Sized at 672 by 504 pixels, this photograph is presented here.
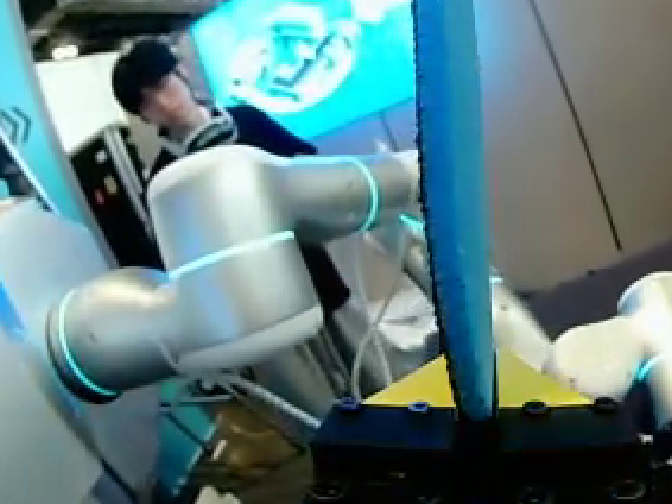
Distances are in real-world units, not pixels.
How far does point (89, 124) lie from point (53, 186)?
0.76 m

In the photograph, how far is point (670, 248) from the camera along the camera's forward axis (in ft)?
2.84

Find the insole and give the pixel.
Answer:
(452, 181)

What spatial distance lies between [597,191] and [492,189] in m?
0.46

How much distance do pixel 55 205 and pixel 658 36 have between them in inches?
109.23

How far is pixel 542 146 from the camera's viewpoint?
1.90 m

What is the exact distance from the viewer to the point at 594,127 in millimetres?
1747

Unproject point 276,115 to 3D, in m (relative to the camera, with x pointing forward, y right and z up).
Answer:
(1.895, -0.244, 0.516)

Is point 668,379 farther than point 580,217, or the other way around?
point 580,217

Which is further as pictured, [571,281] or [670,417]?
[571,281]

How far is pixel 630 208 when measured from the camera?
183.7 centimetres

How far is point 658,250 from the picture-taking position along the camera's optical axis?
88.2cm

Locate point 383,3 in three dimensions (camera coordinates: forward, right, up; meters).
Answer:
(1.553, 0.130, 0.838)

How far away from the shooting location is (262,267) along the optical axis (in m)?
0.41

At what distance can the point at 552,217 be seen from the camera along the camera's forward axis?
2032 millimetres

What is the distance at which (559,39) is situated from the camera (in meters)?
1.65

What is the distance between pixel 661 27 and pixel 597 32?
0.835 feet

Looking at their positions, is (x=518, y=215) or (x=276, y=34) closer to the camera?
(x=276, y=34)
